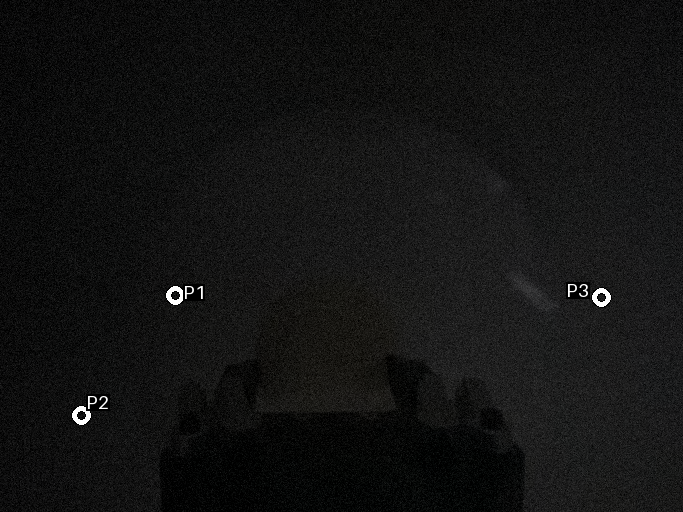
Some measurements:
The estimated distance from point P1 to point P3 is 32.4 cm.
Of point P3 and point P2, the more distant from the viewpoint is point P3.
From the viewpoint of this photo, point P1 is 28.8 cm away.
